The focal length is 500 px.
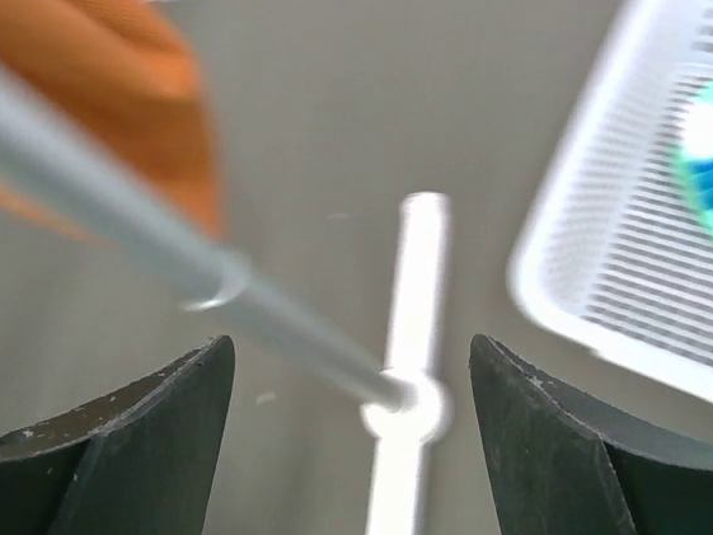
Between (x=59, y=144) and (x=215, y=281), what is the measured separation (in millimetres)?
64

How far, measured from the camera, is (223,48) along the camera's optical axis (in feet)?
2.183

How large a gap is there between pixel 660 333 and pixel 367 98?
0.366m

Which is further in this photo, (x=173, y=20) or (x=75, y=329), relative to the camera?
(x=173, y=20)

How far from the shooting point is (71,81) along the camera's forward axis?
0.191 meters

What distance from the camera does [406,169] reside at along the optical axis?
19.33 inches

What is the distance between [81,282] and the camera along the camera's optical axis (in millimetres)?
559

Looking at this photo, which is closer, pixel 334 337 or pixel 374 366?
pixel 334 337

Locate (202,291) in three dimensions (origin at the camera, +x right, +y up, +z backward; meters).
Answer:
(-0.052, -0.008, -0.168)

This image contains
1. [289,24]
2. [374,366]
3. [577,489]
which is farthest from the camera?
[289,24]

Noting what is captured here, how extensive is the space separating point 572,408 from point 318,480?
33.8 centimetres

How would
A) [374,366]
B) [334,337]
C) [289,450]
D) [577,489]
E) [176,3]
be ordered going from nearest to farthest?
[577,489], [334,337], [374,366], [289,450], [176,3]

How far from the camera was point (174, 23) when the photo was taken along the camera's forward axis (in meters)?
0.726

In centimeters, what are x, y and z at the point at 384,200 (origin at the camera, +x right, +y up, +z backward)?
(2.7, 6.5, -48.3)

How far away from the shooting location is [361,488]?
1.236ft

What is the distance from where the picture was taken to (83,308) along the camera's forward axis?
0.542m

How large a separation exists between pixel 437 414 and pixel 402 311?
8.7 centimetres

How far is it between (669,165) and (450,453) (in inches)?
11.65

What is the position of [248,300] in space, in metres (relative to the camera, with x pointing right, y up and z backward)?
(-0.039, -0.012, -0.183)

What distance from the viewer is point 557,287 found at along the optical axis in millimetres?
338

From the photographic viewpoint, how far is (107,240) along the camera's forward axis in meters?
0.140

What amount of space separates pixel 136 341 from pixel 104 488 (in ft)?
1.534

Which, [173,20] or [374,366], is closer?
[374,366]
